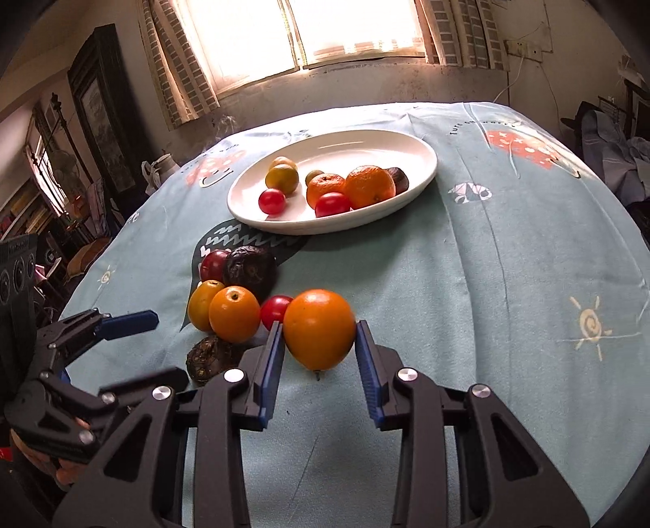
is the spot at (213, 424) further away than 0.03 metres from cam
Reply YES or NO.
YES

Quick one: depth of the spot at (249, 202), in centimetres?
About 29.2 centimetres.

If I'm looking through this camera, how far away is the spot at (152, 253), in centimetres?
Looks like 29.9 centimetres.

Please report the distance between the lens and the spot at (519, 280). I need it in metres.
0.137 metres, roughly.

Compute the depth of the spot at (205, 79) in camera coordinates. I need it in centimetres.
Close to 85.1 centimetres.

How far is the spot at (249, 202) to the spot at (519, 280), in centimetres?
roughly 29.1 centimetres

